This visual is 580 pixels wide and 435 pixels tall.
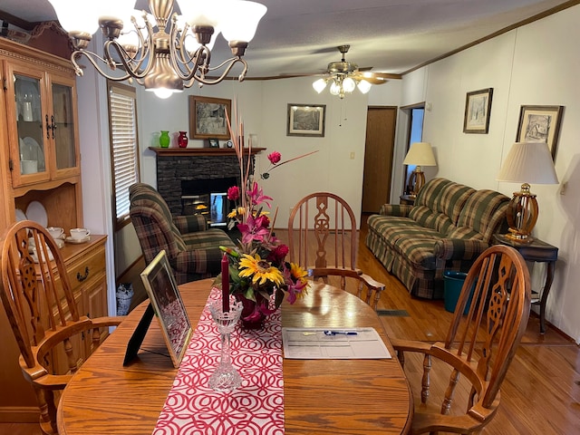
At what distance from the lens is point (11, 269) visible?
57.9 inches

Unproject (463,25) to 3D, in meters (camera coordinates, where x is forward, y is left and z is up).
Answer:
(3.91, -1.55, 1.71)

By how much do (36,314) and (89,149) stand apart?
4.47ft

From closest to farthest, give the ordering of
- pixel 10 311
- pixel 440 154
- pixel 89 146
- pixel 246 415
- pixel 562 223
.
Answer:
pixel 246 415 → pixel 10 311 → pixel 89 146 → pixel 562 223 → pixel 440 154

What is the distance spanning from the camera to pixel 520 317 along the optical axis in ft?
4.11

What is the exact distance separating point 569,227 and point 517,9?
174 cm

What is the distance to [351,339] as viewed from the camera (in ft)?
5.26

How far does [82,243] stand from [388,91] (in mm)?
6136

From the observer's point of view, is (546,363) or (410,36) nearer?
(546,363)

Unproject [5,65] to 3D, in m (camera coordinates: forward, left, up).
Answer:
(1.93, 1.25, 0.67)

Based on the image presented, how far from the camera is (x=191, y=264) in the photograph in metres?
3.34

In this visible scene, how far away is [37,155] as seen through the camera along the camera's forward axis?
223 centimetres

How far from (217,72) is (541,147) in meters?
3.88

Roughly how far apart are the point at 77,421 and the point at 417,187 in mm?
5501

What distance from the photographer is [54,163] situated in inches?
92.7

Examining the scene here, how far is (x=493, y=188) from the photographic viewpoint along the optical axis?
171 inches

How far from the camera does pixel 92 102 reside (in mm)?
2607

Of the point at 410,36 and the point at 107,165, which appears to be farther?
the point at 410,36

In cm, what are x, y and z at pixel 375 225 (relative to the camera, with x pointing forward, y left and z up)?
(537, -105, -9)

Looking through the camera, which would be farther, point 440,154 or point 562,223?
point 440,154

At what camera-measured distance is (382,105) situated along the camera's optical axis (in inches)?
296

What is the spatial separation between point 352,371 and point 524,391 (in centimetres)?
175

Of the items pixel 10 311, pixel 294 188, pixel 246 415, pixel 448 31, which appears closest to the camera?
pixel 246 415
